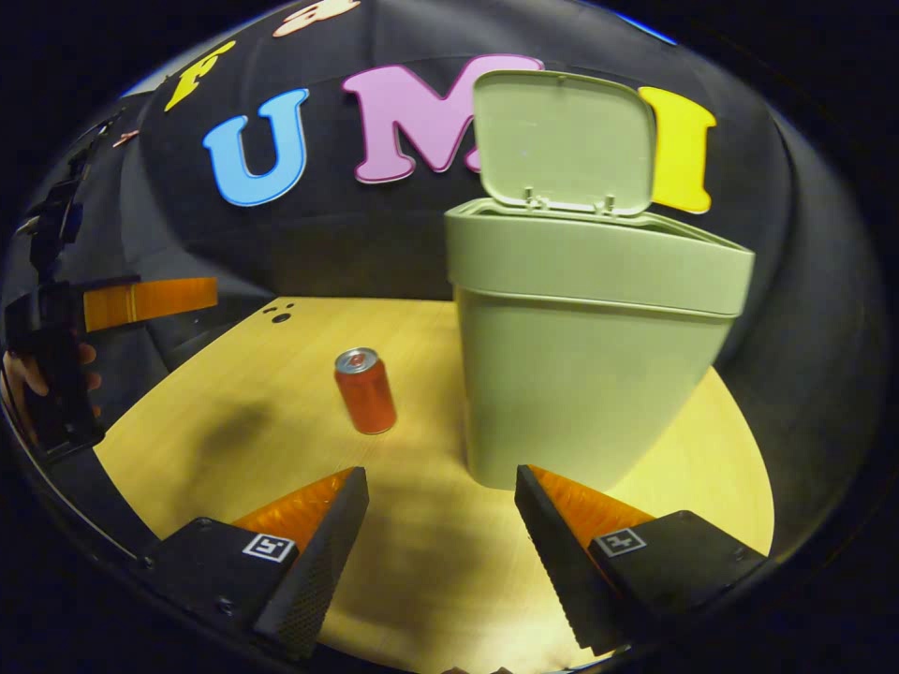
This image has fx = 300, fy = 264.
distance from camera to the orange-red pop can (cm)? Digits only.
33.8
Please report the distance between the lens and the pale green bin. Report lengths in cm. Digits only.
16.3
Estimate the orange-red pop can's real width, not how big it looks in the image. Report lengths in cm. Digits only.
6.0
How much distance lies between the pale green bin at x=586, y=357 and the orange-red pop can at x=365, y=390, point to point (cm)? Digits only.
25.1
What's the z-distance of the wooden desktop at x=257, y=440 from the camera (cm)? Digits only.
37.1
